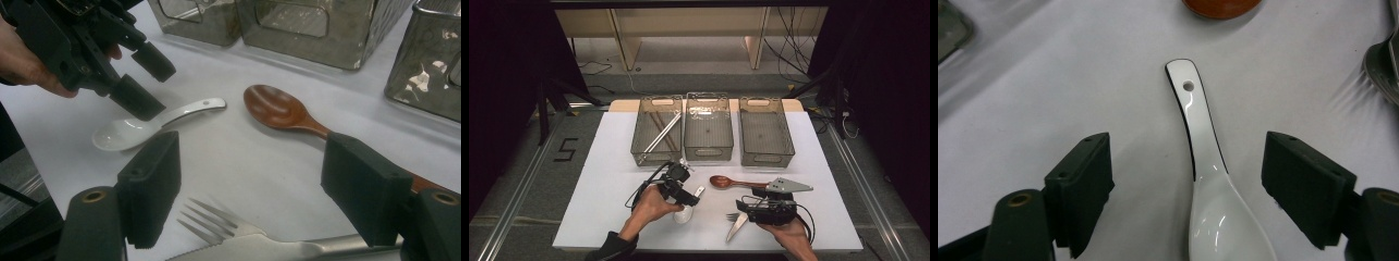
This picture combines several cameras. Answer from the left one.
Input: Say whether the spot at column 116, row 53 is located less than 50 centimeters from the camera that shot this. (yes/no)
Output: yes
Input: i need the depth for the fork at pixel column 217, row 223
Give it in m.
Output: 0.171 meters
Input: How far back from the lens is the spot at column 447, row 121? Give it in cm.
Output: 18.1 centimeters
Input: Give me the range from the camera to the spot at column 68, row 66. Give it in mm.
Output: 158 millimeters
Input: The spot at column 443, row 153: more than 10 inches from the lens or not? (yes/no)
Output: no
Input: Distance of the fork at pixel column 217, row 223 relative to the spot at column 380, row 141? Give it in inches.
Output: 5.5 inches
